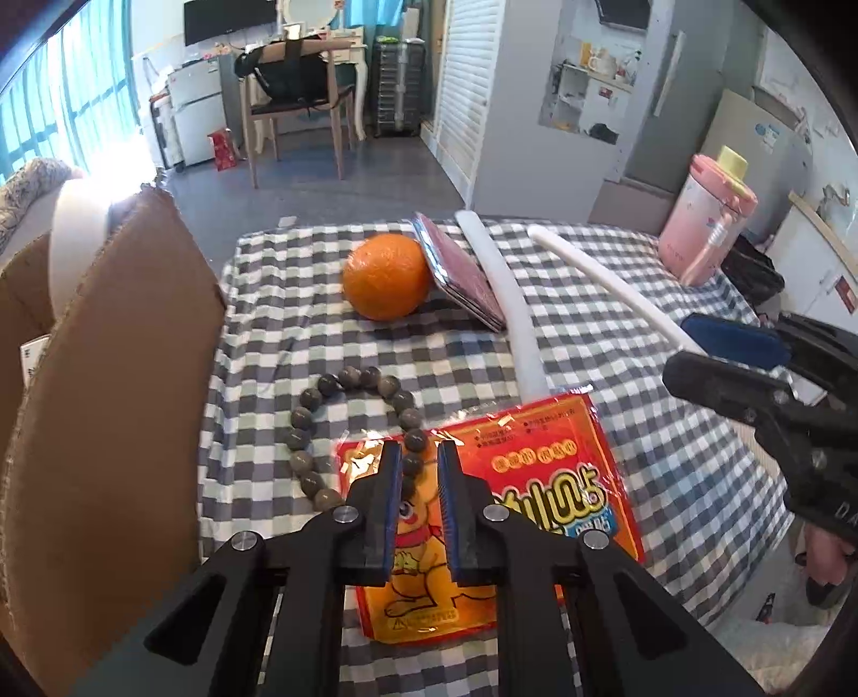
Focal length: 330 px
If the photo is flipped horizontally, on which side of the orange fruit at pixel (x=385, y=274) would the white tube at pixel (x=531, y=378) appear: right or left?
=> left
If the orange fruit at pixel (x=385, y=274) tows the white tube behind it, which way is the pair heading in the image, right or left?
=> left
